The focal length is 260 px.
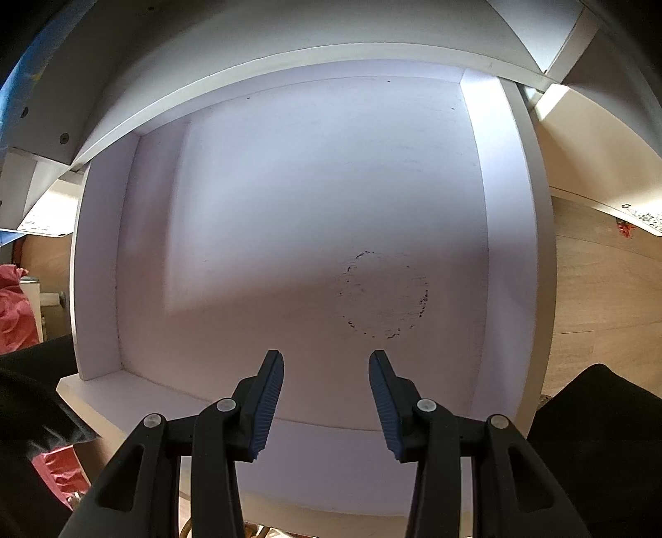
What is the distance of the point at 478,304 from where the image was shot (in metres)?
0.159

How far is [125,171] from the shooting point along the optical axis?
21.7 centimetres

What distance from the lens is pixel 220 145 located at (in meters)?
0.195

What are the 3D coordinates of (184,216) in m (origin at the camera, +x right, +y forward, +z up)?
(-0.132, 0.203, 0.061)

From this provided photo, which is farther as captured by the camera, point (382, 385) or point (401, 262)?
point (401, 262)

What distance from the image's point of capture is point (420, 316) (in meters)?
0.167

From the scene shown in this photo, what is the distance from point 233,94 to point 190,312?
0.215 metres

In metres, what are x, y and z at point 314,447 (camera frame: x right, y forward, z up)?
(-0.010, 0.159, -0.122)

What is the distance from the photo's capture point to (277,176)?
18.5 centimetres

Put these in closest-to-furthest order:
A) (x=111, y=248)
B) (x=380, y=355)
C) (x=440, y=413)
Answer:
1. (x=440, y=413)
2. (x=380, y=355)
3. (x=111, y=248)

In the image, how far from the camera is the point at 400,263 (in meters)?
0.169

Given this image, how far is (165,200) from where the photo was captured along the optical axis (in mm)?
208

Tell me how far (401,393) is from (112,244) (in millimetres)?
323

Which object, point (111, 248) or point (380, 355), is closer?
point (380, 355)

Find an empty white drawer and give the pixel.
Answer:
(99, 257)

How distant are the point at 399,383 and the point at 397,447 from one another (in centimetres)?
2.8

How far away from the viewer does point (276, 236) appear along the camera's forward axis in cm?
18.6

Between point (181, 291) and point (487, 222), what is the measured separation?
0.259 m
